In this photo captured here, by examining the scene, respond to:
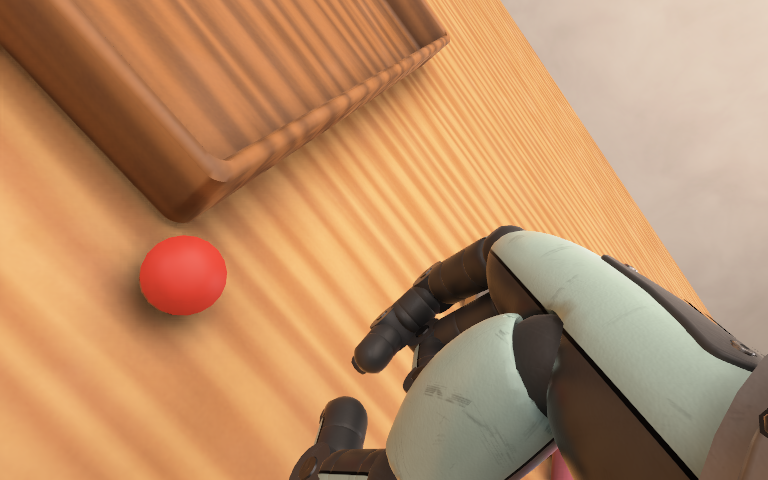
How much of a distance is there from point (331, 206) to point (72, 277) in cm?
13.7

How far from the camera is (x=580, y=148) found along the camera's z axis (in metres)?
0.885

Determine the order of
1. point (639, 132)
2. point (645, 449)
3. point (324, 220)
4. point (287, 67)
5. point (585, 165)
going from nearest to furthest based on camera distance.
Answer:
point (645, 449) → point (324, 220) → point (287, 67) → point (585, 165) → point (639, 132)

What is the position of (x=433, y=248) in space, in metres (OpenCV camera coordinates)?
(0.036, 0.006, 0.320)

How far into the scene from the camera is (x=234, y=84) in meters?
0.234

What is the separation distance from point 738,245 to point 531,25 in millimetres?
1412

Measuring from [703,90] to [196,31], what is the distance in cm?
220.0

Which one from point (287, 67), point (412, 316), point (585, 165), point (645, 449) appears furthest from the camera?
point (585, 165)

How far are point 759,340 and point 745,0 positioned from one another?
164.9cm

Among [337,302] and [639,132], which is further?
[639,132]

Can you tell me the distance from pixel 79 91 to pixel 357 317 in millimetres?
154

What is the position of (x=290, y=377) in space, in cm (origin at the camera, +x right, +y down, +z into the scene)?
(-4.0, 5.9, 19.0)

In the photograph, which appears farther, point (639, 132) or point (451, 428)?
point (639, 132)

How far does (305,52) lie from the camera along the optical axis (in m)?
0.297

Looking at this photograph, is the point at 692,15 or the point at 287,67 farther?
the point at 692,15

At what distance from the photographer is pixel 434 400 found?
0.258 ft

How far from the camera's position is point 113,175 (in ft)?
0.569

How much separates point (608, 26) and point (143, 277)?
2.164 metres

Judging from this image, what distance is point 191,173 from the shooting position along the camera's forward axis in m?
0.160

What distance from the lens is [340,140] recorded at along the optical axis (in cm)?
29.6

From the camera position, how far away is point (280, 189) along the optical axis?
23.5 cm

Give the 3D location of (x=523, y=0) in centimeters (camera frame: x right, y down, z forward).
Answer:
(59.6, -102.4, 189.9)

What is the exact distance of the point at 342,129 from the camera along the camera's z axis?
0.303 m
